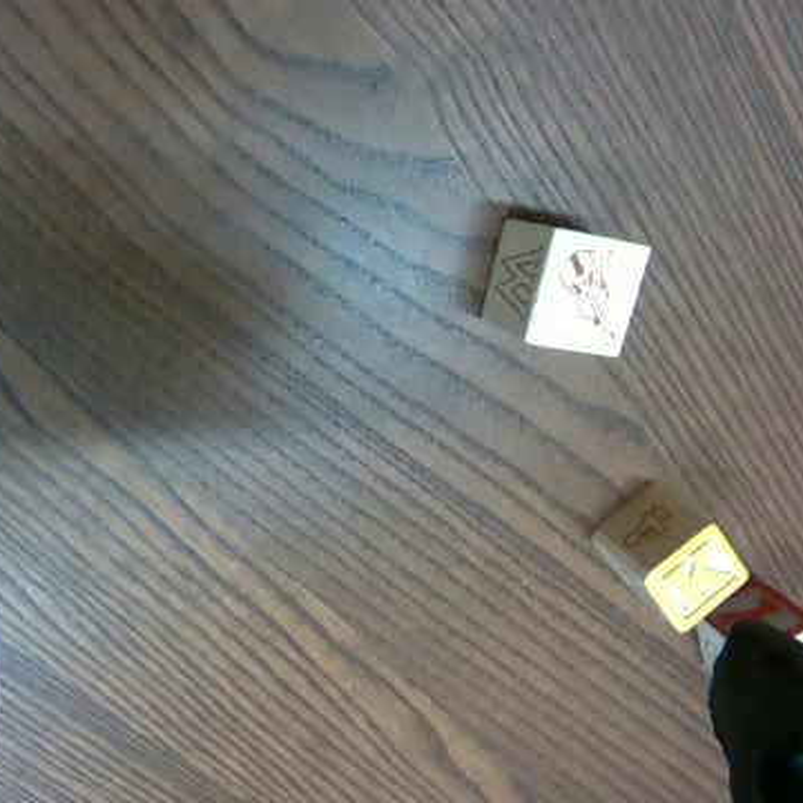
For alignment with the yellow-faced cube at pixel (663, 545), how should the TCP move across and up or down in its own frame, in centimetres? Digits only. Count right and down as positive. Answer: 10.8, 6.9
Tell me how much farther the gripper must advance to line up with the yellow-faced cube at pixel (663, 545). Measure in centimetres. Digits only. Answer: 11.5
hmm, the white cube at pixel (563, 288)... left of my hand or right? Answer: right
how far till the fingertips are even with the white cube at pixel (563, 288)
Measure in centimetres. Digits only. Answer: 11.0
